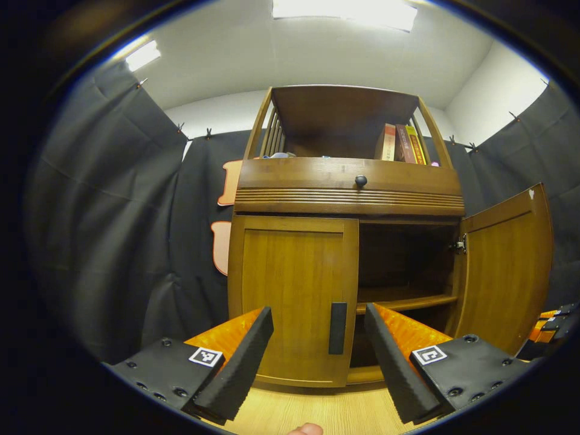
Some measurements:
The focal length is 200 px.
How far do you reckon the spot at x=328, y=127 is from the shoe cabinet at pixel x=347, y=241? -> 27.4 inches.
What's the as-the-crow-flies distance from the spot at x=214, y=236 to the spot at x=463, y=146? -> 73.8 inches.
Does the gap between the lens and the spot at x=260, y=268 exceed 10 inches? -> Yes.
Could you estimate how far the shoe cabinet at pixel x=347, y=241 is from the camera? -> 14.8 inches.
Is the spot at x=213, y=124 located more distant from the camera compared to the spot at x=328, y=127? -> Yes.
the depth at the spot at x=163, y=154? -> 35.4 inches.
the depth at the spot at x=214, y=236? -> 36.7 inches.
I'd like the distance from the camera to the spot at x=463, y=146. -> 37.5 inches.
